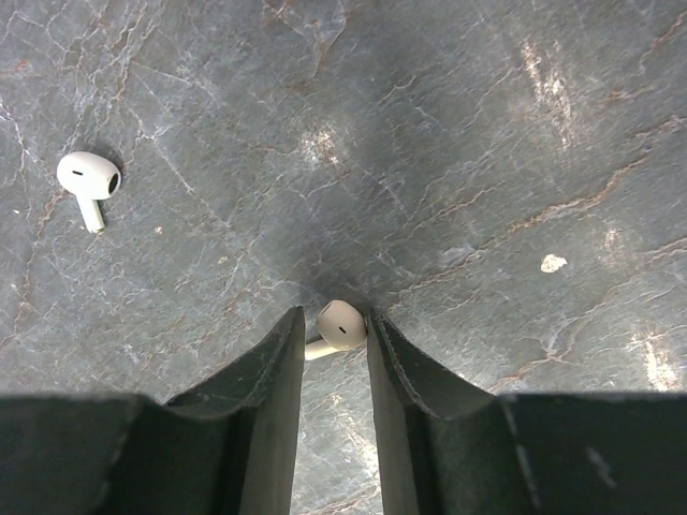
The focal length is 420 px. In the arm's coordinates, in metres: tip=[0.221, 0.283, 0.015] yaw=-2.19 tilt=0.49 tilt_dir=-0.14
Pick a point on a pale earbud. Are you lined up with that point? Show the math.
Pale earbud: pixel (344, 323)
Spot straight below the gripper: (336, 316)
Error right in the picture ≈ 0.004 m
Error up in the picture ≈ -0.001 m
Picture right, in the arm's axes = (cos(yaw), sin(yaw)) = (cos(-2.19), sin(-2.19)) = (-0.580, -0.814)
Picture up, in the arm's axes = (-sin(yaw), cos(yaw)) = (0.814, -0.580)
Move = error right · picture right + error up · picture up = 0.004 · (-0.580, -0.814) + (-0.001) · (0.814, -0.580) = (-0.003, -0.003) m
Goal = tip + move = (0.221, 0.283) + (-0.003, -0.003) = (0.218, 0.280) m
Length of the move = √((-0.003)² + (-0.003)²) = 0.004 m
Lined up (within 0.02 m)? 0.004 < 0.02, so yes
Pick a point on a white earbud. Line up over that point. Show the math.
White earbud: pixel (87, 178)
Spot straight below the gripper: (336, 316)
Error right in the picture ≈ -0.082 m
Error up in the picture ≈ 0.047 m
Picture right, in the arm's axes = (cos(yaw), sin(yaw)) = (cos(-2.19), sin(-2.19)) = (-0.580, -0.814)
Picture up, in the arm's axes = (-sin(yaw), cos(yaw)) = (0.814, -0.580)
Move = error right · picture right + error up · picture up = -0.082 · (-0.580, -0.814) + 0.047 · (0.814, -0.580) = (0.086, 0.039) m
Goal = tip + move = (0.221, 0.283) + (0.086, 0.039) = (0.307, 0.322) m
Length of the move = √(0.086² + 0.039²) = 0.094 m
Lined up to begin with (within 0.02 m)? 0.094 ≥ 0.02, so no
